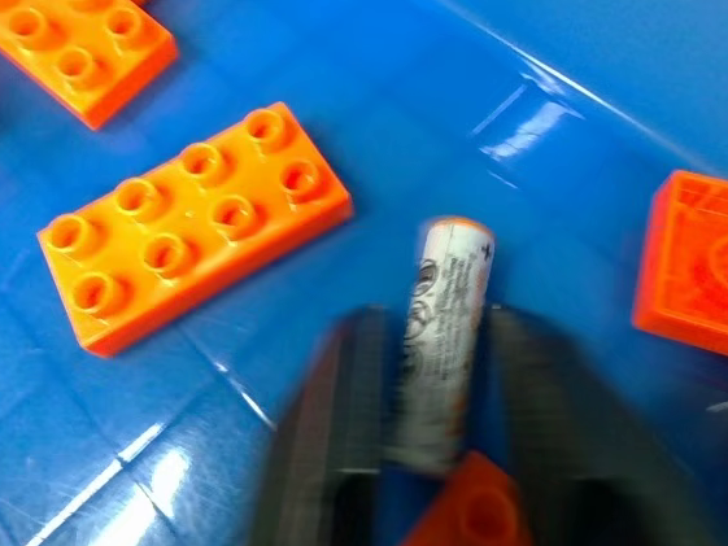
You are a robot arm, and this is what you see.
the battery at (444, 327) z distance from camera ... 97 millimeters.
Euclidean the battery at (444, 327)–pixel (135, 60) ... 103 millimeters.
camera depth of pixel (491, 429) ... 98 millimeters.
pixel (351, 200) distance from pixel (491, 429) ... 55 millimeters.
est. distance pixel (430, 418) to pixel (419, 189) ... 52 millimeters.
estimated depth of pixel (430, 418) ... 92 millimeters.
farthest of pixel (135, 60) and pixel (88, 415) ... Pixel (135, 60).
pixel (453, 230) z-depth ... 103 millimeters.
